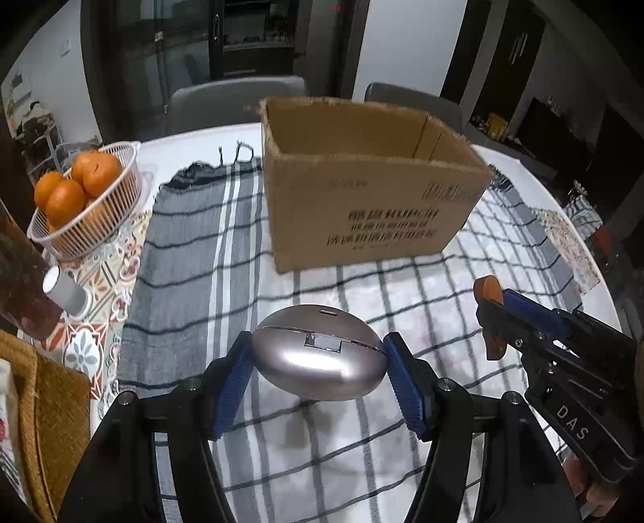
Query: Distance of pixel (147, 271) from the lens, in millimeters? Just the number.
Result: 255
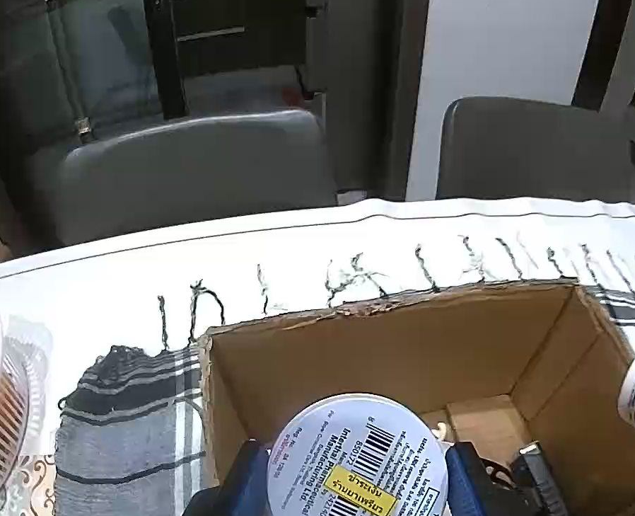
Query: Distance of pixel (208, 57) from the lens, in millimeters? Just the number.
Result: 2878
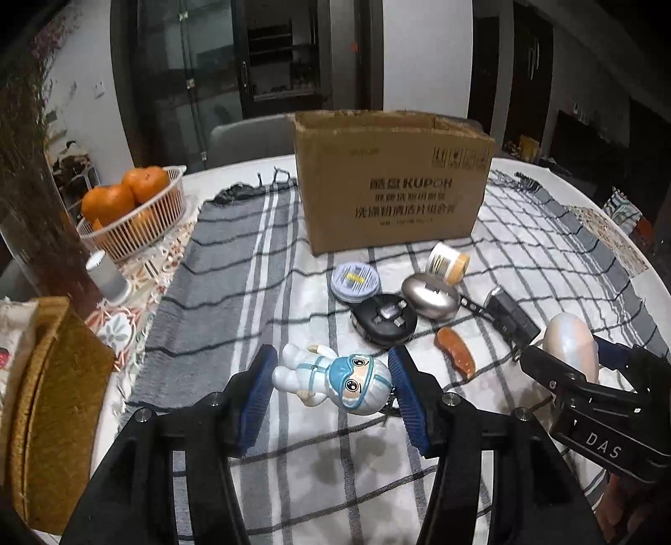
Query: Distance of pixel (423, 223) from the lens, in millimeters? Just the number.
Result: 300
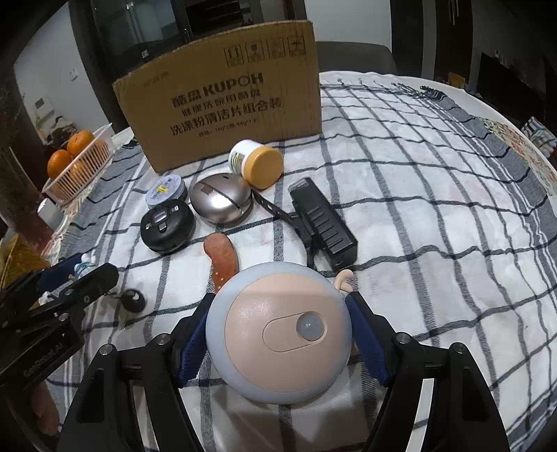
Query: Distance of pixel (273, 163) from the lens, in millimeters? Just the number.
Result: 190
